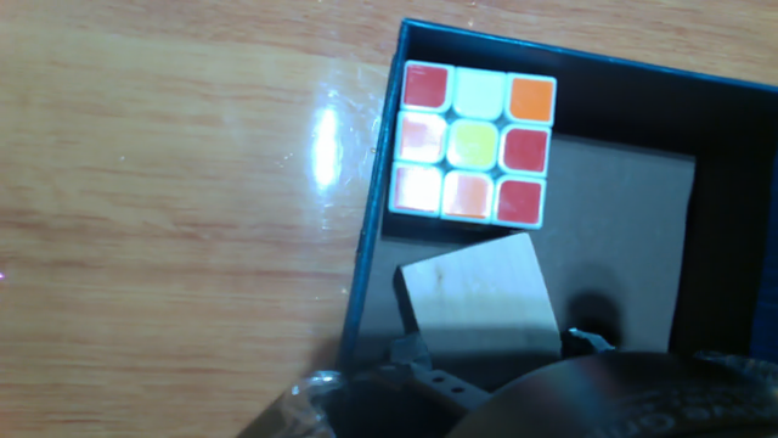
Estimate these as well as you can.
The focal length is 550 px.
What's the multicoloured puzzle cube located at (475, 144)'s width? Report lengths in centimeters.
6
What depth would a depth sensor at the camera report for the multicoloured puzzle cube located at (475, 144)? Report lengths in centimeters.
20
